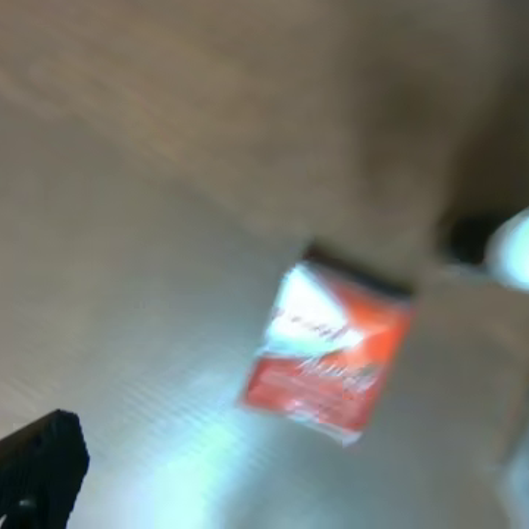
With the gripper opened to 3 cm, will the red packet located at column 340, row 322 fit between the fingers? nope
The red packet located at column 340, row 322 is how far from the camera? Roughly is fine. The range from the camera to the red packet located at column 340, row 322 is 26 cm.
